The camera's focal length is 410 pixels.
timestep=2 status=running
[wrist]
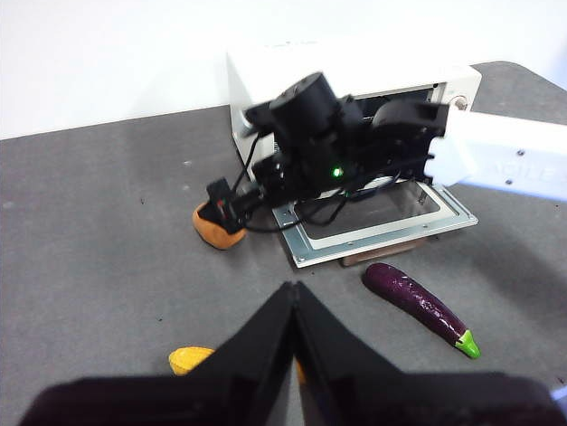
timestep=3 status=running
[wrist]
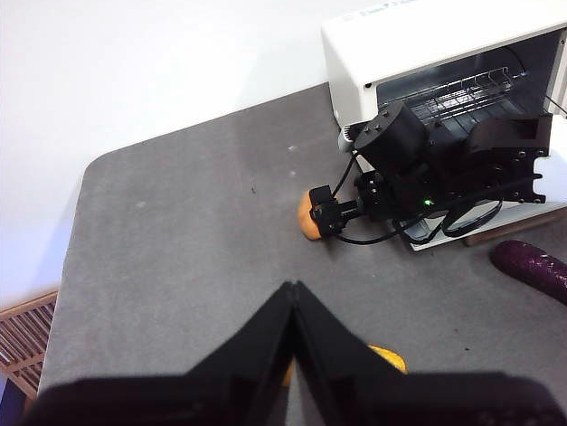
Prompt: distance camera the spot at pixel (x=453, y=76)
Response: It's about 706 millimetres away.

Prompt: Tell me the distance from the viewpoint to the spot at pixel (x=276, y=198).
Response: 695 millimetres.

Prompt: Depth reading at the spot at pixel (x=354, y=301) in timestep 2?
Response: Roughly 559 millimetres.

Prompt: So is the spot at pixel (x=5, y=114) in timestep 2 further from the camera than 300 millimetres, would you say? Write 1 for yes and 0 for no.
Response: 1

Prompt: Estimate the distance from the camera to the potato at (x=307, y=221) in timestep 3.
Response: I'd say 585 millimetres.

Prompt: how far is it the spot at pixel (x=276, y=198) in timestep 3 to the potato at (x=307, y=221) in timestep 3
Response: It's about 125 millimetres.

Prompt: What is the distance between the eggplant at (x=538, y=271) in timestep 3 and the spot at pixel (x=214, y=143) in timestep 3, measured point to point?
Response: About 613 millimetres.

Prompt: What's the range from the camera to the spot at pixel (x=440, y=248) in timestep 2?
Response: 631 millimetres.

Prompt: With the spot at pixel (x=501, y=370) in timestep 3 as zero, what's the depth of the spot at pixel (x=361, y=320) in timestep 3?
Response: About 76 millimetres further away.

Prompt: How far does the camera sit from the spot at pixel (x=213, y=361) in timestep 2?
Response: 84 millimetres from the camera.

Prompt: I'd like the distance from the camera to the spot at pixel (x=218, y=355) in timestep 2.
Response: It's roughly 86 millimetres from the lens.

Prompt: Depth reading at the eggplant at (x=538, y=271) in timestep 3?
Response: Roughly 464 millimetres.

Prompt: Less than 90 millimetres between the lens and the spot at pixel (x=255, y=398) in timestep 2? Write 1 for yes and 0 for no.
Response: 1

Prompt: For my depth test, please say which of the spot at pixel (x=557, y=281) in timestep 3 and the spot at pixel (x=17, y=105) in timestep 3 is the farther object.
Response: The spot at pixel (x=17, y=105) in timestep 3 is the more distant one.

